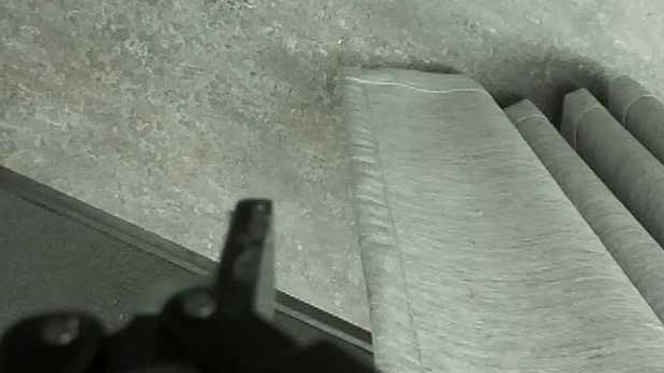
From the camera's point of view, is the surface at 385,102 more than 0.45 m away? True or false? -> true
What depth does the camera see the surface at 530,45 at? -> Its depth is about 1.26 m.
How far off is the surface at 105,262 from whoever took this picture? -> It's about 1.48 m away.
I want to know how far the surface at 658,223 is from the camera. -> Close to 0.81 m.
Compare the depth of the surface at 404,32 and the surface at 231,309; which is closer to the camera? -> That would be the surface at 231,309.
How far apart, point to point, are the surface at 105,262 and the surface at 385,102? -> ~0.69 m
